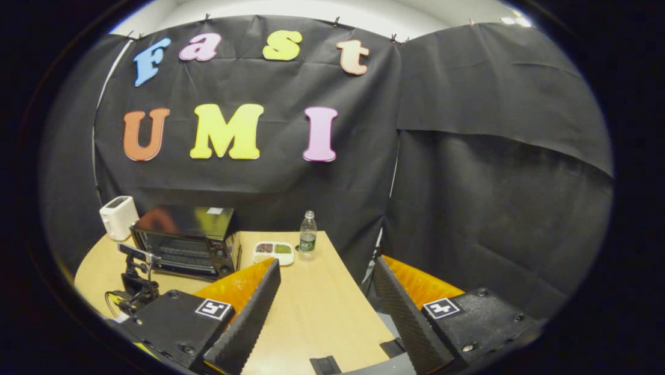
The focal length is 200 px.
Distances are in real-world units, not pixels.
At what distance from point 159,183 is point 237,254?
63.3 cm

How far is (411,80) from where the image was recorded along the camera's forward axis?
2.743 ft

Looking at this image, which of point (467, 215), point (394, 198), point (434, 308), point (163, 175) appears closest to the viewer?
point (434, 308)

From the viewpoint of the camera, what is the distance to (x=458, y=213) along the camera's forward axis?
62.4 cm

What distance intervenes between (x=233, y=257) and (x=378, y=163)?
33.32 inches

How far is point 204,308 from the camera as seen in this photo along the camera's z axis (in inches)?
2.34

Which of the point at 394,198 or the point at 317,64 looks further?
the point at 394,198

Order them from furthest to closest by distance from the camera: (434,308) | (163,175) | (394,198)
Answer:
(394,198) > (163,175) > (434,308)

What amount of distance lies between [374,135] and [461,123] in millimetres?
482

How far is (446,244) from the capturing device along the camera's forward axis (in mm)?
669

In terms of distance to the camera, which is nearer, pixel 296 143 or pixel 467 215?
pixel 467 215

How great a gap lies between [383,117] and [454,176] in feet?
1.753

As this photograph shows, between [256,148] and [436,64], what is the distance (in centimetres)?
100.0

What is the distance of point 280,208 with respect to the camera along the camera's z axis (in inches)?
36.92

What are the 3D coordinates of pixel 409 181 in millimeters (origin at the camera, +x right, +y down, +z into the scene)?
(389, -35, 925)

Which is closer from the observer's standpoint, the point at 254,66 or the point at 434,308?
the point at 434,308

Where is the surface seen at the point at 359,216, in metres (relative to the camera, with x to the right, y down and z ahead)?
(0.154, 0.183, 1.077)

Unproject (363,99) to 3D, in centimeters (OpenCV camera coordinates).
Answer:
(16.4, -50.9, 89.7)

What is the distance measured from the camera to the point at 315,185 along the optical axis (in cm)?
96.0

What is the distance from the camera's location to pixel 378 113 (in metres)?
0.955

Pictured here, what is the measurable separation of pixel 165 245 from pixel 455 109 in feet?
4.279

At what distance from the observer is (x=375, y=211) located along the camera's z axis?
110.2 centimetres

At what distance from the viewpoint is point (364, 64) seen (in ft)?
2.844
